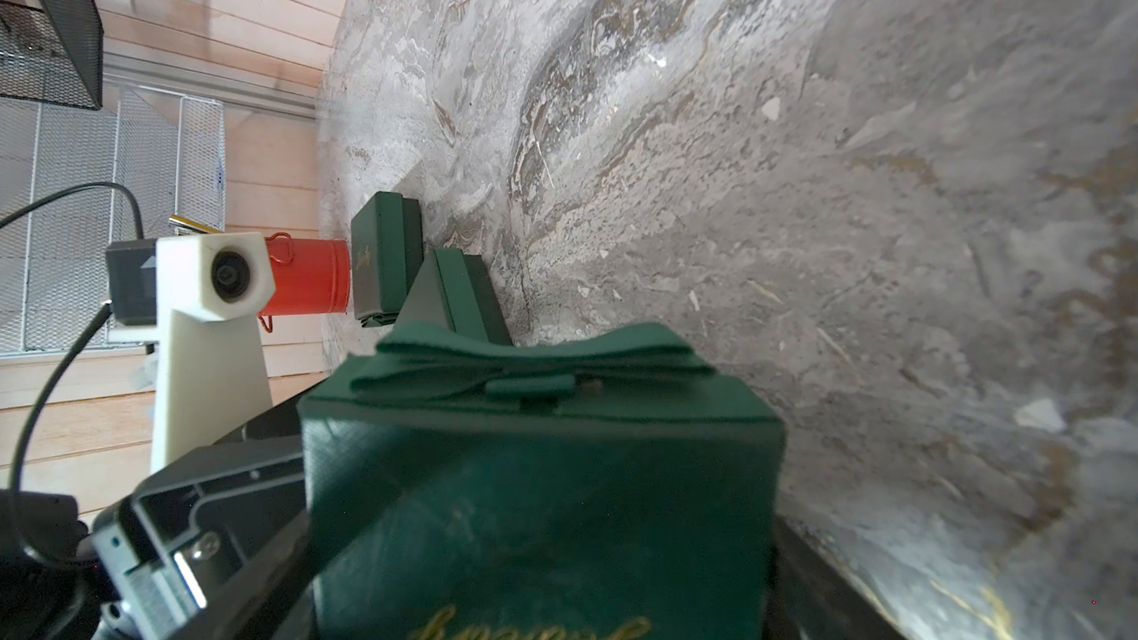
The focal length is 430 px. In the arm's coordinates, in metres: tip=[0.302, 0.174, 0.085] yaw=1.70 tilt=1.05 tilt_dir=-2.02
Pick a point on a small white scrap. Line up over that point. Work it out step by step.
Small white scrap: at (1039, 415)
Spot straight below the gripper: (540, 514)
Gap right in the picture ~ 0.065 m
Gap up in the picture ~ 0.025 m
Picture right, in the arm's axes = (cos(yaw), sin(yaw)) = (cos(1.70), sin(1.70)) = (-0.129, 0.992)
Picture up, in the arm's axes = (-sin(yaw), cos(yaw)) = (-0.992, -0.129)
Move = gap right * picture right + gap up * picture up = 0.065 * (-0.129, 0.992) + 0.025 * (-0.992, -0.129) = (-0.033, 0.061) m
New position = tip + move = (0.302, 0.174) + (-0.033, 0.061) = (0.269, 0.235) m
Length of the move = sqrt((-0.033)**2 + 0.061**2) = 0.069 m
Already lined up (within 0.02 m)? 0.069 >= 0.02, so no
